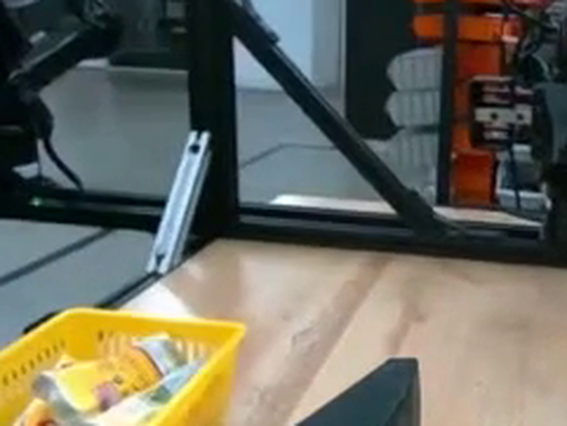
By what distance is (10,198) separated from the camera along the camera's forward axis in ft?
2.87

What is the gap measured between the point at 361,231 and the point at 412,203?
0.200 ft

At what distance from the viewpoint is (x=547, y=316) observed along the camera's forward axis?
595mm

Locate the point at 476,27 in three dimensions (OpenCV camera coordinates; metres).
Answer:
(0.683, -0.662, 2.658)

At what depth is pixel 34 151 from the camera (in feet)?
2.84

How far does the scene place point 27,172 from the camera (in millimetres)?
878

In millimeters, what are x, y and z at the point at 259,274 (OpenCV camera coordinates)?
(-17, 57, 720)

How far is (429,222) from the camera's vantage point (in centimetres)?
75.1

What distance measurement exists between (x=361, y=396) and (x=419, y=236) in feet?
2.22

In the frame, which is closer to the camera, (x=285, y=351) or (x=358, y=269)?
(x=285, y=351)

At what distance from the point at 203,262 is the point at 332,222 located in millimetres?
140

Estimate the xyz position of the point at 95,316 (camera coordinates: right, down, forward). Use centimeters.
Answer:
(-10.7, 6.2, 48.9)

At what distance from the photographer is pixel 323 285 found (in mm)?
682

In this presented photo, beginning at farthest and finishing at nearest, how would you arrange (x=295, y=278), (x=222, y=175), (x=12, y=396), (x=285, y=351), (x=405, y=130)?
(x=405, y=130) > (x=222, y=175) > (x=295, y=278) > (x=285, y=351) > (x=12, y=396)

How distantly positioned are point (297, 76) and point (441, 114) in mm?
2139

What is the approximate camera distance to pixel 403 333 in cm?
58.2

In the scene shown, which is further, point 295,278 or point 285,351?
point 295,278

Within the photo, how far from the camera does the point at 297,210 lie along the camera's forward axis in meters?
0.83

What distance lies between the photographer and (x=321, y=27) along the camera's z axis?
14.241 ft

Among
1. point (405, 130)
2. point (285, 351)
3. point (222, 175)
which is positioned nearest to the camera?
point (285, 351)

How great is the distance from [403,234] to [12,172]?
40.5 centimetres

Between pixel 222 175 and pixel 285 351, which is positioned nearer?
pixel 285 351

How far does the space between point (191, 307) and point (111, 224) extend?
22.6 centimetres
